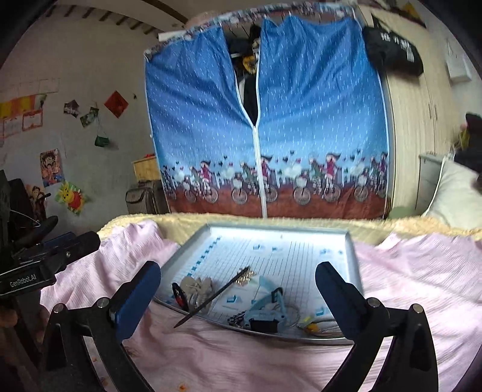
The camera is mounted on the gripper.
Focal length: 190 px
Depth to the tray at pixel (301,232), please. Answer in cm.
40.1cm.
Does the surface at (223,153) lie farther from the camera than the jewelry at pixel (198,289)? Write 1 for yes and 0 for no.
1
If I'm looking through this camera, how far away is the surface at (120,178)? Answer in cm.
206.8cm.
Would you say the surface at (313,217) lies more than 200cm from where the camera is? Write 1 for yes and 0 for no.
0
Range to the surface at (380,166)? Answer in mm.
806mm.
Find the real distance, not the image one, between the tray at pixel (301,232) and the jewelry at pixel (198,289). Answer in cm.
25.5cm.
